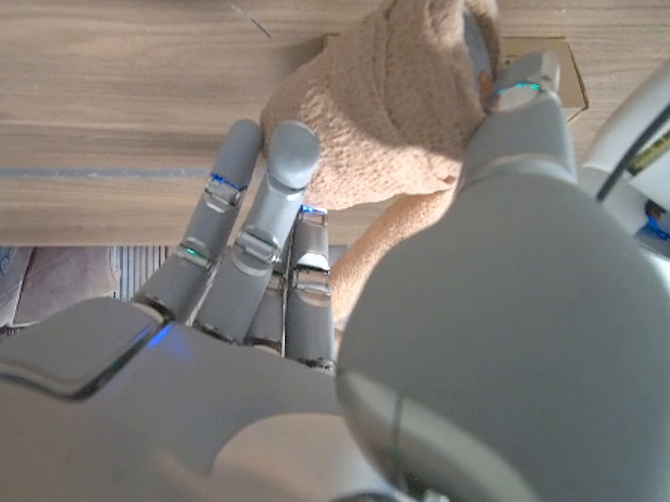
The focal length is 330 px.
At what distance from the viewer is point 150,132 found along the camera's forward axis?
1.147 feet

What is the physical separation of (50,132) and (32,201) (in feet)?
0.600

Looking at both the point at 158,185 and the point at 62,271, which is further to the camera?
the point at 62,271

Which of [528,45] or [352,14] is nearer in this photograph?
[352,14]

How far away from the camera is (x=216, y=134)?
0.366 meters

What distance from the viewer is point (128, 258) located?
637 mm

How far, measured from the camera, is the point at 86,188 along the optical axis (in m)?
0.424

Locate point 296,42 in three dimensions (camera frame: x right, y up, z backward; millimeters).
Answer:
(-34, 159, -283)

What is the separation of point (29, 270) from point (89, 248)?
4.46 inches

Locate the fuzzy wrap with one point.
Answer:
(382,116)

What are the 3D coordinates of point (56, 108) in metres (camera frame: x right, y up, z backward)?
(-0.279, 0.132, -0.302)

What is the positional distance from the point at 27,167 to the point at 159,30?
11.01 inches

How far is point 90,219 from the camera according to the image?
0.504 metres

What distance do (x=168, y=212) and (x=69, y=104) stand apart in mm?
225

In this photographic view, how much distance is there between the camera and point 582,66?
0.358 meters

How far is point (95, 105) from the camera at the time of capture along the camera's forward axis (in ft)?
1.007

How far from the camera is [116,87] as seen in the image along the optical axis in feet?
0.960

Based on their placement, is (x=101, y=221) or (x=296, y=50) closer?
(x=296, y=50)
